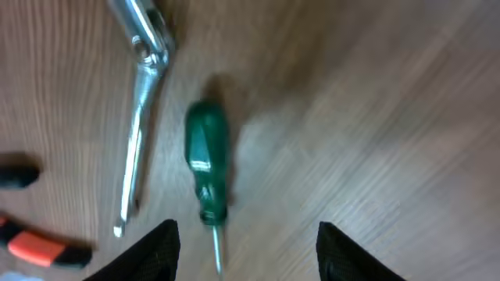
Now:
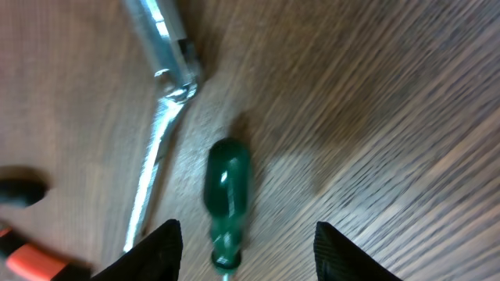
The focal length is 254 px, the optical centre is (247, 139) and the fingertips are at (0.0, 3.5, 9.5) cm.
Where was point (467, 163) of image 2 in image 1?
[408, 103]
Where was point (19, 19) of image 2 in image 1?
out of view
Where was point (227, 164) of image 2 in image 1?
[203, 121]
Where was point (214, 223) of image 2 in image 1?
[198, 178]
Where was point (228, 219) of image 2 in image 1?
[210, 175]
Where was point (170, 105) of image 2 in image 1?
[146, 72]
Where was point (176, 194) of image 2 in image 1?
[163, 161]
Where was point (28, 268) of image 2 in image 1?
[29, 253]
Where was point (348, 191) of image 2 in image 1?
[314, 141]
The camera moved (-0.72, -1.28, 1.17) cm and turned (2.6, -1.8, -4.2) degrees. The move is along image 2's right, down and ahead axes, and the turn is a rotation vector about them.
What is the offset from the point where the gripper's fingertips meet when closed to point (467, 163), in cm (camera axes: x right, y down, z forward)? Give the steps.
In image 1: (408, 103)
Lens distortion: small
Without the rotation = (408, 103) rotated by (-2.6, 1.8, 4.2) degrees = (421, 126)
Parallax in x = 421 - 467 = -46 px
Pixels from centre = 421 - 247 = 174 px
Depth = (focal length · move right - pixels from centre · move ahead) / parallax = (254 · (-0.72) - 174 · 1.17) / (-46) = (-182.88 - 203.58) / (-46) = -386.46 / (-46) = 8.4 cm
Right of the camera = (x - centre x) · depth / focal length = (467 - 247) · 8.4 / 254 = 7.3 cm
Down from the camera = (y - centre y) · depth / focal length = (163 - 139) · 8.4 / 254 = 0.8 cm
Offset = (right, down, depth) - fingertips = (7.3, 0.8, 8.4) - (0.0, 3.5, 9.5) = (7.3, -2.7, -1.1) cm
Is that point where the fingertips would close? no
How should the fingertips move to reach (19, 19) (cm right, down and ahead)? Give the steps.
In image 1: out of view, so can't triangulate
Estimated depth ≈ 10.7 cm
Right of the camera = (x - centre x) · depth / focal length = (19 - 247) · 10.7 / 254 = -9.6 cm
Down from the camera = (y - centre y) · depth / focal length = (19 - 139) · 10.7 / 254 = -5.1 cm
Offset = (right, down, depth) - fingertips = (-9.6, -5.1, 10.7) - (0.0, 3.5, 9.5) = (-9.6, -8.6, 1.2) cm
Is that point where the fingertips would close? no
